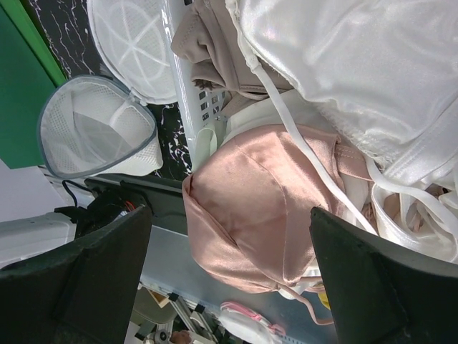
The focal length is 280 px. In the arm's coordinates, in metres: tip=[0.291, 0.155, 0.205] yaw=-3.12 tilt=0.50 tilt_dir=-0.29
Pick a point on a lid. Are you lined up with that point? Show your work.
Lid: at (126, 26)
Where the gripper would land: (275, 143)
Gap right in the picture ≈ -0.228 m
Gap up in the picture ≈ 0.029 m
Picture right, in the arm's axes = (cos(yaw), sin(yaw)) = (cos(-3.12), sin(-3.12)) = (-1.000, -0.022)
Picture up, in the arm's axes = (-sin(yaw), cos(yaw)) = (0.022, -1.000)
Move = gap right * picture right + gap up * picture up = -0.228 * (-1.000, -0.022) + 0.029 * (0.022, -1.000) = (0.229, -0.024) m
New position = tip + move = (0.291, 0.155) + (0.229, -0.024) = (0.520, 0.131) m
Length of the move = sqrt(0.229^2 + (-0.024)^2) = 0.230 m
Lined up (within 0.02 m)? 0.230 >= 0.02, so no
